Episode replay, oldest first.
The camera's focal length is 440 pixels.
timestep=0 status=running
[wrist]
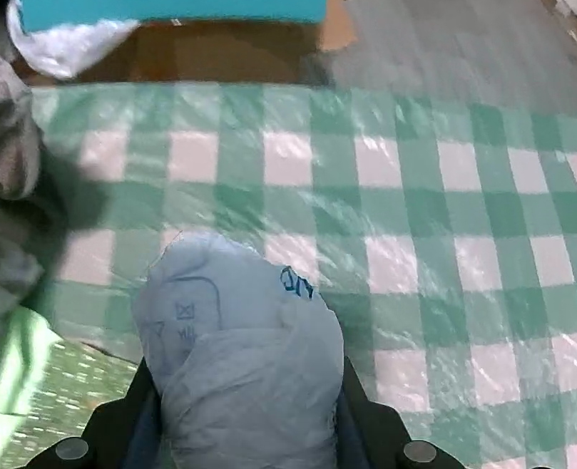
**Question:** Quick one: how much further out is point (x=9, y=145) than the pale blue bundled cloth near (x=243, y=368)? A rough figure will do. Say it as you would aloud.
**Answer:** Five centimetres

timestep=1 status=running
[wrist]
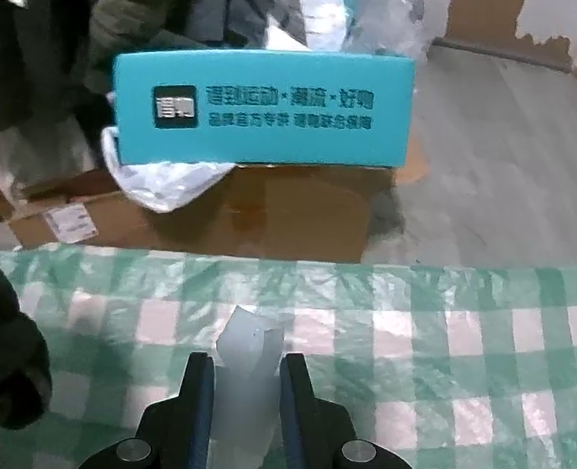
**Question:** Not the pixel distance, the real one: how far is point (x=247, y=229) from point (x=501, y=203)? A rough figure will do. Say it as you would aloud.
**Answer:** Sixty-five centimetres

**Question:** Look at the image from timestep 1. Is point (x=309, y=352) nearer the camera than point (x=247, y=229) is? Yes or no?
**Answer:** Yes

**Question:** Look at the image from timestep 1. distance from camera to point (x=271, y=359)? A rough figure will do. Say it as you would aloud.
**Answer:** Thirteen centimetres

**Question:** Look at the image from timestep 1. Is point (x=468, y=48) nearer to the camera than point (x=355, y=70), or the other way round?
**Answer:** Point (x=355, y=70)

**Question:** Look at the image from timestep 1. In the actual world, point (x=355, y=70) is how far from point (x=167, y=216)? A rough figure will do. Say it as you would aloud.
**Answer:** Thirty-three centimetres

